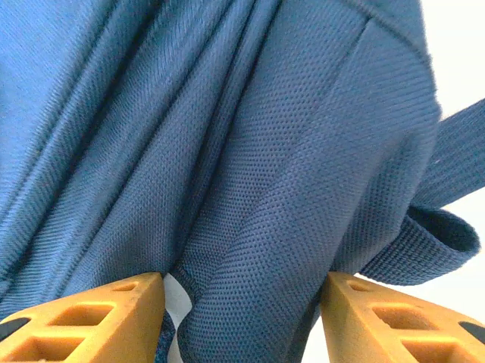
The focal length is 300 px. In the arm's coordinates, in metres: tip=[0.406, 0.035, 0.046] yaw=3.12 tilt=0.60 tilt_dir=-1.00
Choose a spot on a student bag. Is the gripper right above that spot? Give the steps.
Student bag: at (227, 136)
Going straight down, the gripper lands at: (242, 287)
Offset right in the picture ≈ 0.002 m
Offset up in the picture ≈ 0.045 m
Picture right, in the arm's axes = (cos(yaw), sin(yaw)) = (cos(3.12), sin(3.12)) = (-1.000, 0.022)
Picture up, in the arm's axes = (-sin(yaw), cos(yaw)) = (-0.022, -1.000)
Move = offset right × picture right + offset up × picture up = 0.002 × (-1.000, 0.022) + 0.045 × (-0.022, -1.000) = (-0.003, -0.045) m
Target = tip + move = (0.406, 0.035) + (-0.003, -0.045) = (0.403, -0.010) m
Distance to move = √((-0.003)² + (-0.045)²) = 0.045 m
Lined up (within 0.02 m)? 0.045 ≥ 0.02, so no
